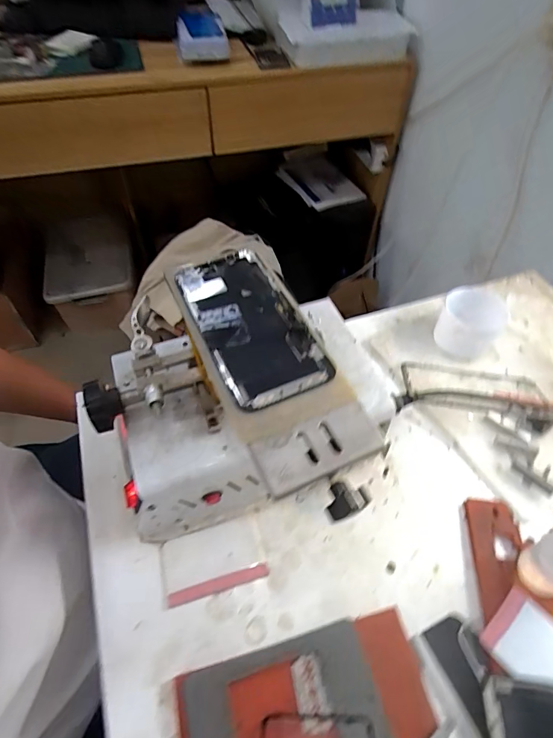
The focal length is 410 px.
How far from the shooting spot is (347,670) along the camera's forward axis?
0.294 metres

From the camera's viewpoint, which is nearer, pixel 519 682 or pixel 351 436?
pixel 351 436

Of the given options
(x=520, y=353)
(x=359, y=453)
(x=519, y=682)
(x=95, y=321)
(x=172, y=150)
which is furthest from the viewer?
(x=95, y=321)

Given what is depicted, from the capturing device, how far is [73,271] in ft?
4.594

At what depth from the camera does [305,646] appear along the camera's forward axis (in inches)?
11.90

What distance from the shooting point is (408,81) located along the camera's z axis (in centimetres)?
96.8

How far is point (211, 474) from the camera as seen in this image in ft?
1.021

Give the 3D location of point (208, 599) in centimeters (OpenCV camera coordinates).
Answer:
(-5.4, 18.0, 32.6)

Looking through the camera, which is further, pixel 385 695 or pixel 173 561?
pixel 173 561

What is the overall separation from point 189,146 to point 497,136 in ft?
2.144

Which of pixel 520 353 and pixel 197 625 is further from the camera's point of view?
pixel 520 353

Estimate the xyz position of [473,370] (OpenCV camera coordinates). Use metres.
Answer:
(0.215, 0.002, 0.452)

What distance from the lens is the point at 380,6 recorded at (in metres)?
0.962

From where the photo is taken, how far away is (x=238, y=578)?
33.5 centimetres

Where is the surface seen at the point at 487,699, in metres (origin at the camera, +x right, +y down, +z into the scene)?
(0.143, 0.223, 0.280)

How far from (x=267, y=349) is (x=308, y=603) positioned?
0.675 ft

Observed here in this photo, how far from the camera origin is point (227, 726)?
0.276 meters

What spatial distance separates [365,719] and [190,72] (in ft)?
3.667

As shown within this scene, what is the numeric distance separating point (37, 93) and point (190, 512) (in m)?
0.913

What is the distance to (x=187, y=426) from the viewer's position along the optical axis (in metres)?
0.324

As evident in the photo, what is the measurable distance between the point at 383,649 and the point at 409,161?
1.132 metres

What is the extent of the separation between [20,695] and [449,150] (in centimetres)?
117.1

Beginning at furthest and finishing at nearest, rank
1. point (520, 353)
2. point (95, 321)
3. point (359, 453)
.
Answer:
point (95, 321), point (520, 353), point (359, 453)
